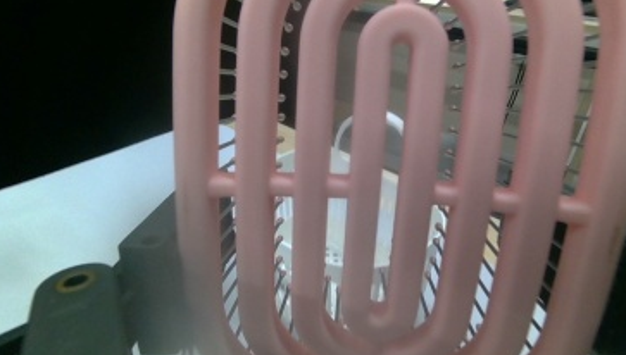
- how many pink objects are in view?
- just one
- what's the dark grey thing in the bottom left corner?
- part of the robot's gripper
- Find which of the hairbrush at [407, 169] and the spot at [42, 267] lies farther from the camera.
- the spot at [42, 267]
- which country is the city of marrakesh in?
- marrakesh is in morocco.
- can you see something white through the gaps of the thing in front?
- yes, you can
